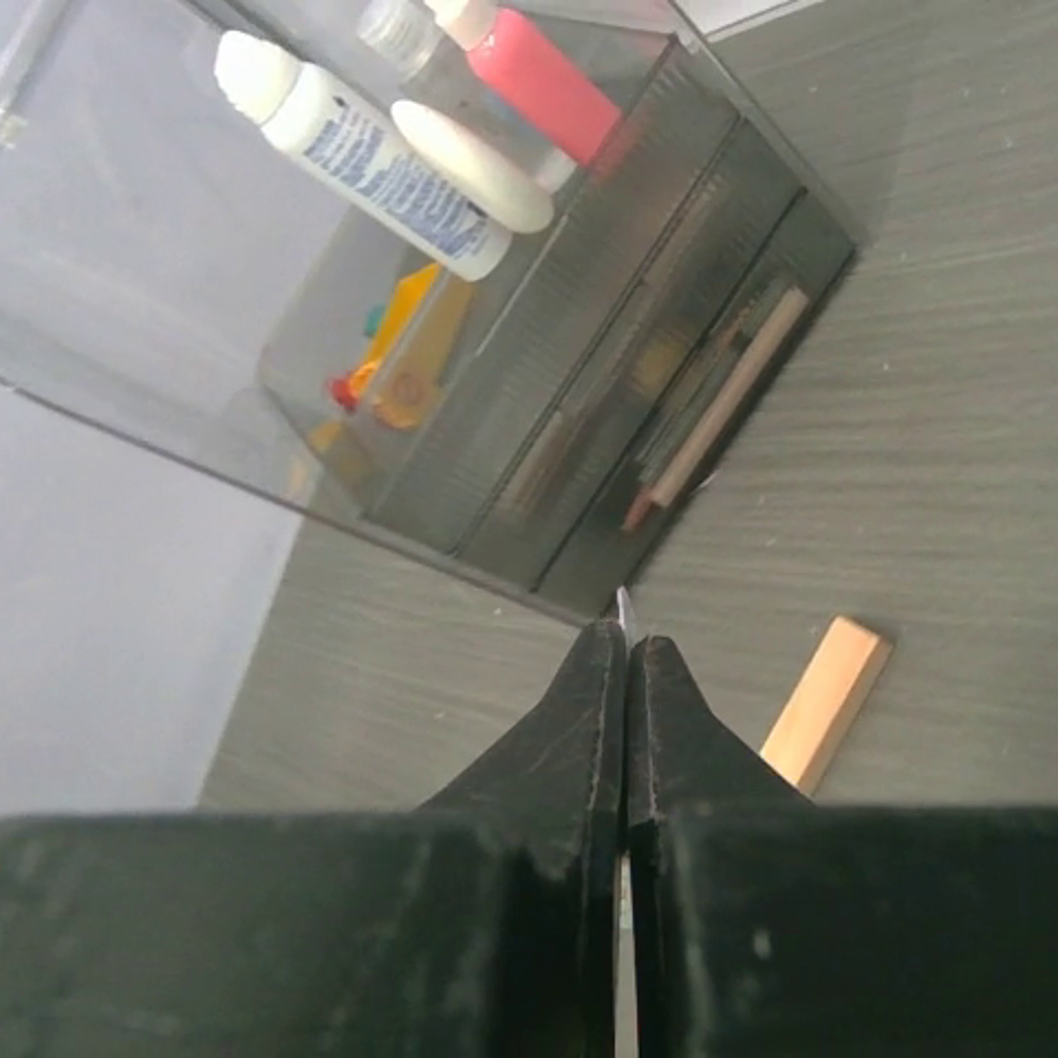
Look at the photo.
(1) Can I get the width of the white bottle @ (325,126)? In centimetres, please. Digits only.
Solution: 4.1
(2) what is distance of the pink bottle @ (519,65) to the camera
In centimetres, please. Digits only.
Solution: 41.8
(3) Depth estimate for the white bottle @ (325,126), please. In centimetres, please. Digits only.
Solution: 43.1
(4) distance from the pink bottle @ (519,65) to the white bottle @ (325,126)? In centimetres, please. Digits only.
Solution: 9.4
